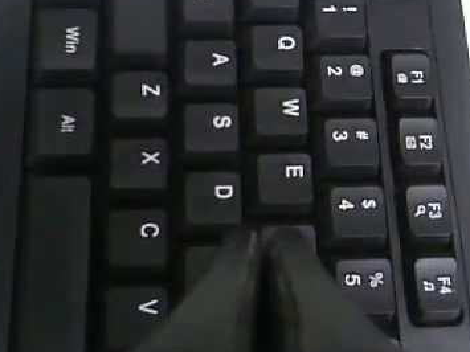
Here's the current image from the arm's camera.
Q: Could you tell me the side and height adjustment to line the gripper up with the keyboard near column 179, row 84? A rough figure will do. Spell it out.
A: Left by two centimetres; up by two centimetres.
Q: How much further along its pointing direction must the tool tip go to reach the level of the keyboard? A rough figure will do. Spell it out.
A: Seven centimetres.
